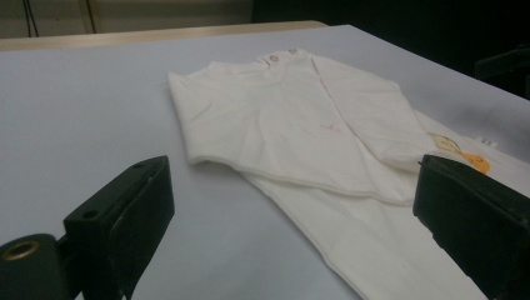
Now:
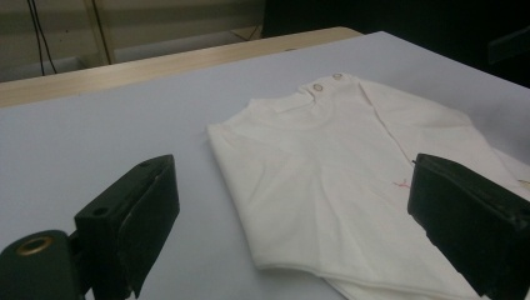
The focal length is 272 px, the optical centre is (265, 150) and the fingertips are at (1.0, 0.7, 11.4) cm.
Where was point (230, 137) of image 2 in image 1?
[185, 82]
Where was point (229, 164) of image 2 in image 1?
[180, 98]
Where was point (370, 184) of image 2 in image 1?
[300, 124]
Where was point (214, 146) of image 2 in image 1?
[171, 87]
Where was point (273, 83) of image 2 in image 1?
[235, 53]
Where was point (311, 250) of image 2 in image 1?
[234, 152]
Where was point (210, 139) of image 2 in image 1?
[169, 83]
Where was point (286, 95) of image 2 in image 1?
[245, 62]
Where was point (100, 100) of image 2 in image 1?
[80, 53]
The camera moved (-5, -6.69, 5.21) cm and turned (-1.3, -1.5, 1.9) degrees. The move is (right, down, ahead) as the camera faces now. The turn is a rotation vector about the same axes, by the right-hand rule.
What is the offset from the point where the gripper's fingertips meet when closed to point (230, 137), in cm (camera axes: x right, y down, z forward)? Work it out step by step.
Same point in image 1: (185, 82)
Lens distortion: small
Without the rotation = (185, 82) rotated by (1.3, 1.5, -1.9) degrees = (190, 79)
Parallax in y = 79 - 137 = -58 px
Pixels from centre = 79 - 150 = -71 px
Depth = (focal length · move down - pixels from centre · move ahead) / parallax = (272 · (-6.69) - (-71) · 5.21) / (-58) = (-1819.68 - (-369.91)) / (-58) = -1449.77 / (-58) = 25.0 cm
Right of the camera = (x - centre x) · depth / focal length = (230 - 265) · 25.0 / 272 = -3.2 cm
Down from the camera = (y - centre y) · depth / focal length = (137 - 150) · 25.0 / 272 = -1.2 cm
Offset = (right, down, depth) - fingertips = (-3.2, -1.2, 25.0) - (1.0, 0.7, 11.4) = (-4.2, -1.9, 13.6) cm
Between the fingers? no
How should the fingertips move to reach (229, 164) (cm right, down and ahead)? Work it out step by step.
Same point in image 1: (180, 98)
Lens distortion: small
Without the rotation = (180, 98) rotated by (1.3, 1.5, -1.9) degrees = (186, 95)
Parallax in y = 95 - 164 = -69 px
Pixels from centre = 95 - 150 = -55 px
Depth = (focal length · move down - pixels from centre · move ahead) / parallax = (272 · (-6.69) - (-55) · 5.21) / (-69) = (-1819.68 - (-286.55)) / (-69) = -1533.13 / (-69) = 22.2 cm
Right of the camera = (x - centre x) · depth / focal length = (229 - 265) · 22.2 / 272 = -2.9 cm
Down from the camera = (y - centre y) · depth / focal length = (164 - 150) · 22.2 / 272 = 1.1 cm
Offset = (right, down, depth) - fingertips = (-2.9, 1.1, 22.2) - (1.0, 0.7, 11.4) = (-3.9, 0.4, 10.8) cm
Between the fingers? no
